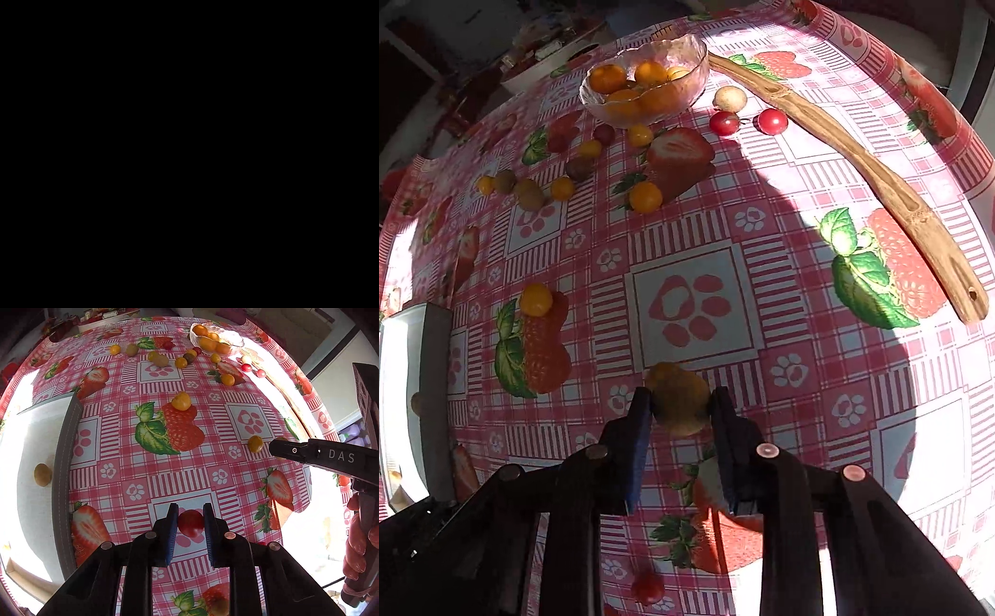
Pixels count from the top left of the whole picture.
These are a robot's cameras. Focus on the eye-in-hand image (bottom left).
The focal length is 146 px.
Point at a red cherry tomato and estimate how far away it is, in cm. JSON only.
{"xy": [190, 523], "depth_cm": 10.9}
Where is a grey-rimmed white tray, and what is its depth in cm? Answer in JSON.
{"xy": [64, 459], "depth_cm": 12.0}
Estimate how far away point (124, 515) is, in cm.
13.7
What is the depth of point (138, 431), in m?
0.164
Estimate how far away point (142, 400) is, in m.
0.177
